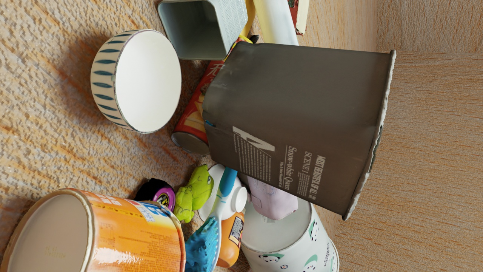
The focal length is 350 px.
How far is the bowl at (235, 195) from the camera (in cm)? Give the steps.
Edges: (221, 164), (221, 220)
Actual size across the view ~ 10.9 cm
Size in the image = 220 - 164 = 56 px
Depth = focal length * actual size / size in the image = 350 * 10.9 / 56 = 68.1 cm
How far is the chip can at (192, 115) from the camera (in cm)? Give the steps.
Edges: (240, 35), (190, 153)
Actual size across the view ~ 21.5 cm
Size in the image = sqrt((240 - 190)**2 + (153 - 35)**2) = 128 px
Depth = focal length * actual size / size in the image = 350 * 21.5 / 128 = 58.8 cm
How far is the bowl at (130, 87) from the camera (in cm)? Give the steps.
Edges: (139, 29), (139, 132)
Actual size across the view ~ 12.0 cm
Size in the image = 132 - 29 = 103 px
Depth = focal length * actual size / size in the image = 350 * 12.0 / 103 = 40.8 cm
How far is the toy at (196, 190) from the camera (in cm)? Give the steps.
Edges: (209, 174), (175, 216)
Actual size across the view ~ 9.3 cm
Size in the image = sqrt((209 - 175)**2 + (216 - 174)**2) = 54 px
Depth = focal length * actual size / size in the image = 350 * 9.3 / 54 = 60.3 cm
